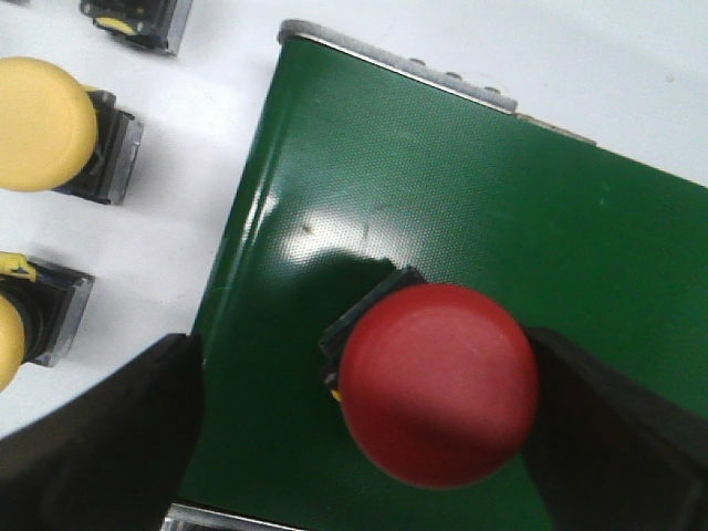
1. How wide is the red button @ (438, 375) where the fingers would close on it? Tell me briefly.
3.7 cm wide.
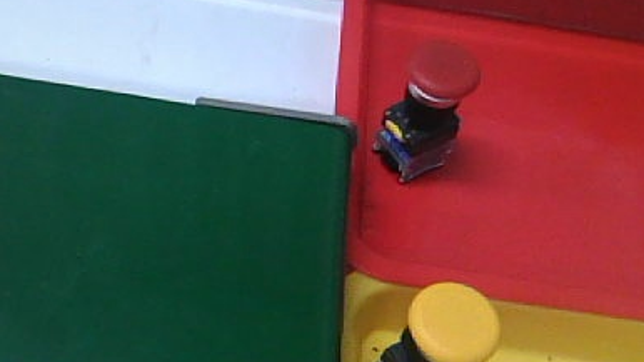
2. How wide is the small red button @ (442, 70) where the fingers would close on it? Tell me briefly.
3.4 cm wide.
